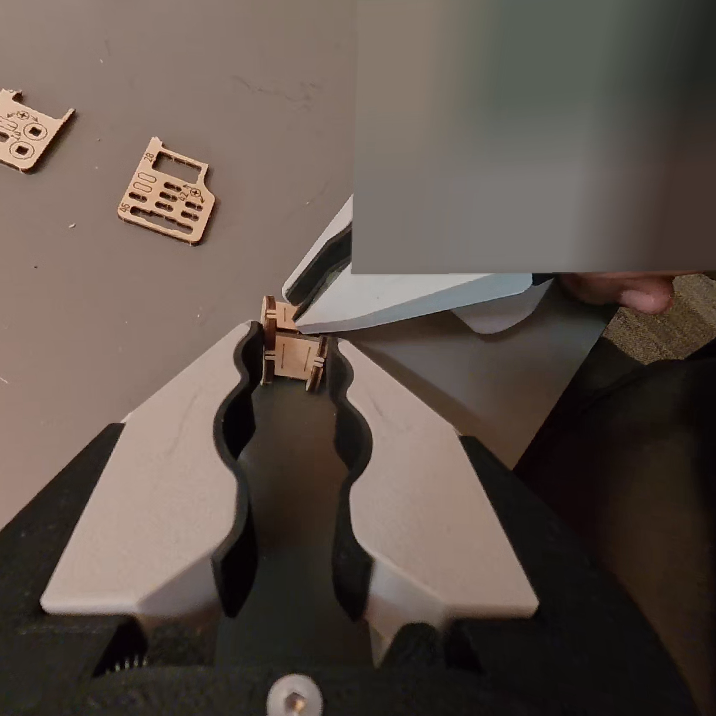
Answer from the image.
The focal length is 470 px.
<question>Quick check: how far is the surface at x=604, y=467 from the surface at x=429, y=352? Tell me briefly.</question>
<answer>Somewhere around 0.078 meters.</answer>
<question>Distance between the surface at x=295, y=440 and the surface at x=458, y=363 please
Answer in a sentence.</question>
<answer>It comes to 0.071 meters.</answer>
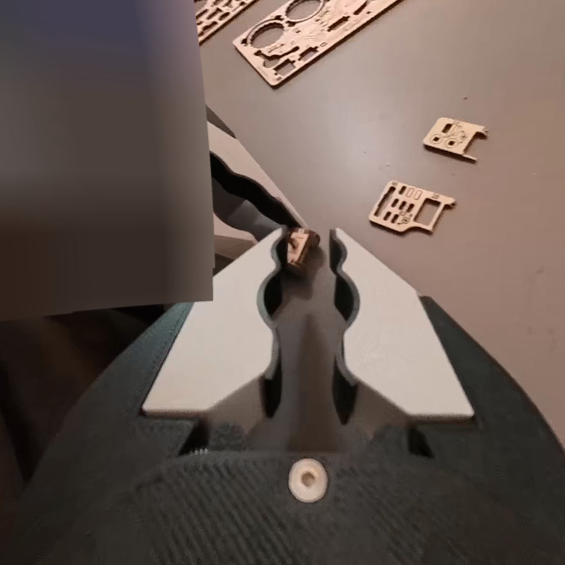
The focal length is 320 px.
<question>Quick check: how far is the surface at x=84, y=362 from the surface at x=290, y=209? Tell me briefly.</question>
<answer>Somewhere around 0.146 meters.</answer>
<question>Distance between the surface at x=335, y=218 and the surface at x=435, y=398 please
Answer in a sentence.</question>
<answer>It comes to 0.135 meters.</answer>
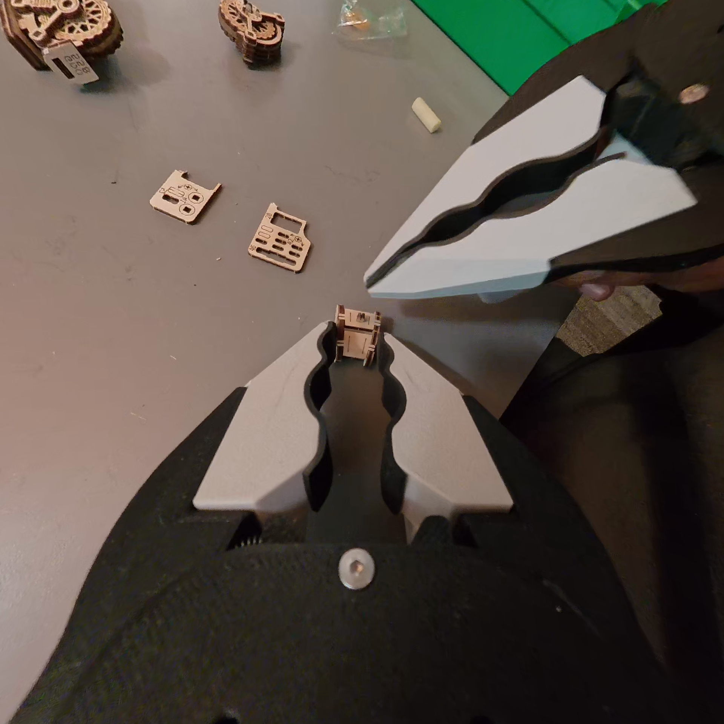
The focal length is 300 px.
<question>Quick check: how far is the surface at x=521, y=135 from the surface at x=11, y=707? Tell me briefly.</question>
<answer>Somewhere around 0.245 meters.</answer>
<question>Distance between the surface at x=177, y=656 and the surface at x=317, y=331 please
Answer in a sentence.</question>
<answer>It comes to 0.099 meters.</answer>
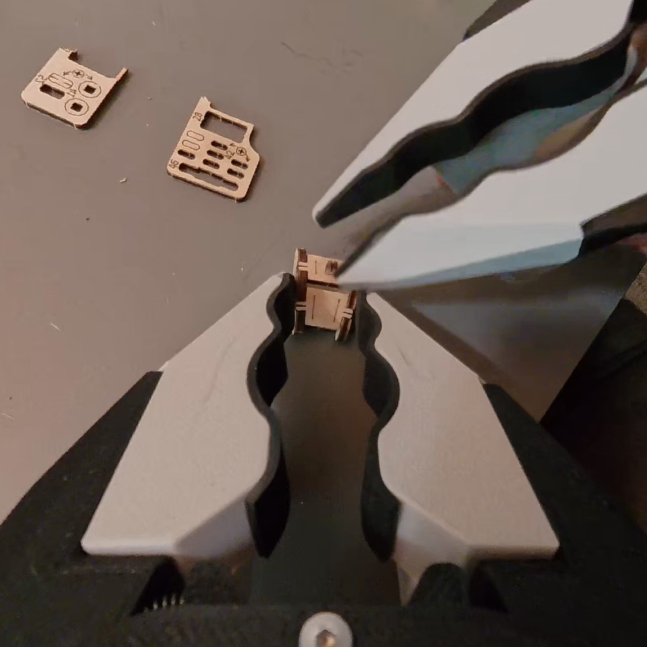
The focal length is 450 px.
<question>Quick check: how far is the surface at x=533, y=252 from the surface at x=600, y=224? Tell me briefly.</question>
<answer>Somewhere around 0.015 meters.</answer>
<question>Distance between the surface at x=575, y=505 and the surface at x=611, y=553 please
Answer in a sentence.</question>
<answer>It comes to 0.008 meters.</answer>
